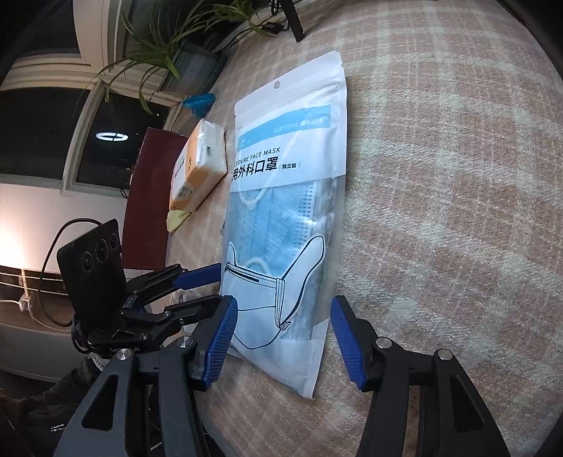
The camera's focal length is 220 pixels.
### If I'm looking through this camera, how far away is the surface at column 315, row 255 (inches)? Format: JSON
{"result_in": 4.7}

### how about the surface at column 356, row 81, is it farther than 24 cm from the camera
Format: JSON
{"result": false}

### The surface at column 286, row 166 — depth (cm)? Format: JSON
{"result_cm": 13.4}

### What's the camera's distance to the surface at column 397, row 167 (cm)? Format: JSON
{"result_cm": 10.0}

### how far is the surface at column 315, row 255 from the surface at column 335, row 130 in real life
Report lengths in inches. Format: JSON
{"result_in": 3.1}

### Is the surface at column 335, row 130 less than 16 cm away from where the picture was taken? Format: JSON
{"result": true}

